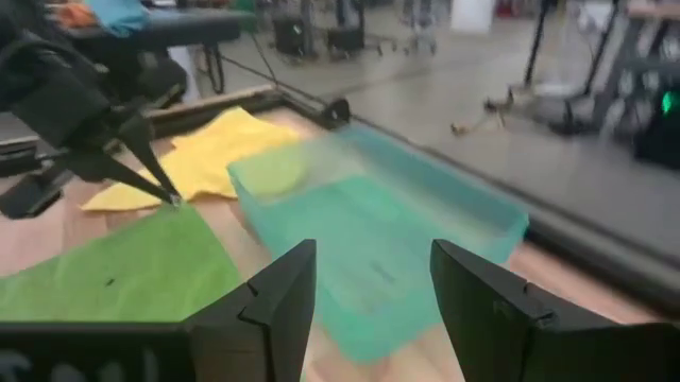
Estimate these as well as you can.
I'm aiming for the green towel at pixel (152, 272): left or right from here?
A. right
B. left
B
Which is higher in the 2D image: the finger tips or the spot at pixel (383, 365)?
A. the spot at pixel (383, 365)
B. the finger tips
B
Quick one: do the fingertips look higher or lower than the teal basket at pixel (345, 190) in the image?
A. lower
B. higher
A
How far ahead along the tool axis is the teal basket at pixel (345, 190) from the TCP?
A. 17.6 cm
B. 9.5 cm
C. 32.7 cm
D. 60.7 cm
C
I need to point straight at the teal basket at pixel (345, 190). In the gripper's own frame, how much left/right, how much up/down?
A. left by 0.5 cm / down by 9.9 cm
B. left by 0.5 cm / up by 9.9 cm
A
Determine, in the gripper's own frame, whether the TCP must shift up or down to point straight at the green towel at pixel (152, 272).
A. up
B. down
B
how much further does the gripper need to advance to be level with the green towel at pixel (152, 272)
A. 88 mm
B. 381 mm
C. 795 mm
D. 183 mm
D
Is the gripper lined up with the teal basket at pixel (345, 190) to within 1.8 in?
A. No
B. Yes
A
